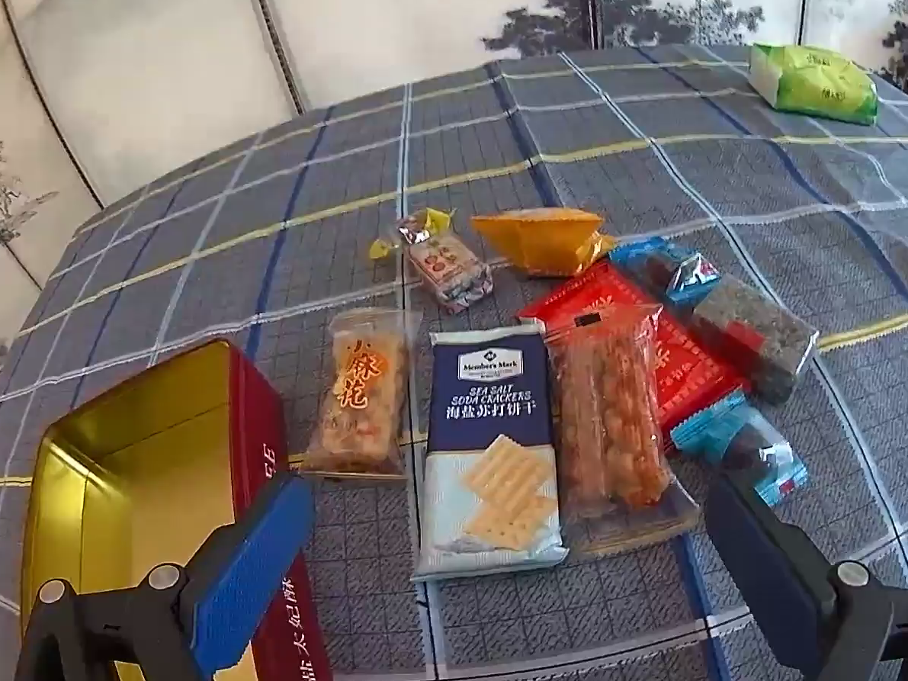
The true width of the cracker packet at pixel 488,500 is 50 millimetres.
The distance between the camera and the green tissue pack comes out to 346 millimetres.
